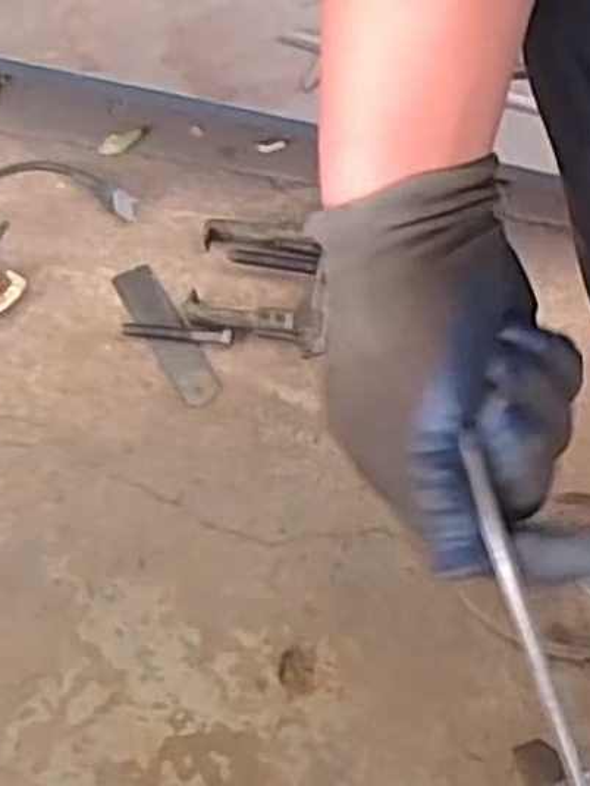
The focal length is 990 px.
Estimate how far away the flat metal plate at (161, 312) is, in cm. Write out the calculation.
Edges: (124, 271), (208, 403)
True size ≈ 13.6 cm
Size in pixels = √((208 - 124)² + (403 - 271)²) = 156 px
Distance from the camera = focal length · true size / size in pixels = 990 · 13.6 / 156 = 86.3 cm
